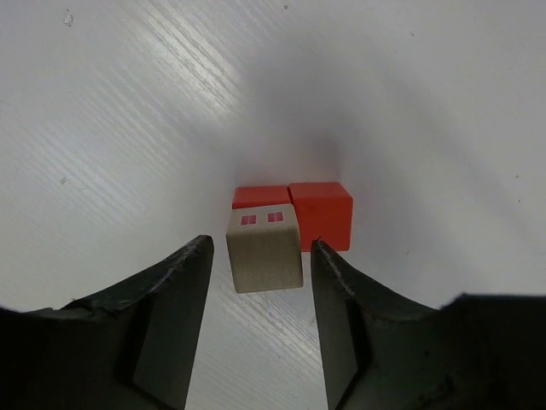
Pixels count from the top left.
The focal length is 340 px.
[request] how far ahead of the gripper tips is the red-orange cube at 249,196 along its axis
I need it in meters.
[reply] 0.032 m
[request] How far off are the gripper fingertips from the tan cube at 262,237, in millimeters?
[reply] 14 mm
